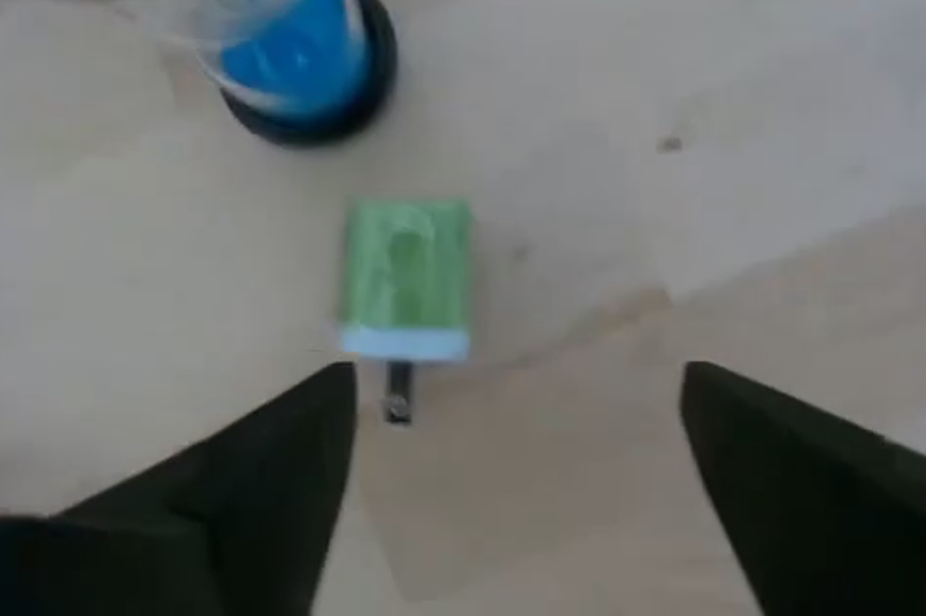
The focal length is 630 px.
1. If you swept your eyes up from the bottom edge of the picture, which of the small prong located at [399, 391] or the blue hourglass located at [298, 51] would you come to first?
the small prong
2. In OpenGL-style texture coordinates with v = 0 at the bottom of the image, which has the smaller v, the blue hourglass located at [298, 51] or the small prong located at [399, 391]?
the small prong
